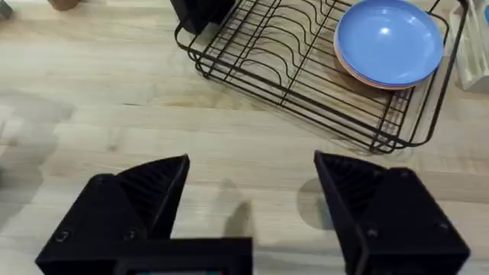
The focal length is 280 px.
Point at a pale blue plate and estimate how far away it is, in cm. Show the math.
Location: (390, 40)
Edge pixels: (334, 45), (443, 45)
Span in the image = 443 - 334 = 109 px
Physical span: about 18.1 cm
Distance from the camera = focal length * physical span / span in the image = 280 * 18.1 / 109 = 46.5 cm
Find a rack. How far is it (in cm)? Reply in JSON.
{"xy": [306, 69], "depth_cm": 51.7}
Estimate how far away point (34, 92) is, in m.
0.511
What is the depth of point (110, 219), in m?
0.132
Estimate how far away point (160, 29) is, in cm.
56.1
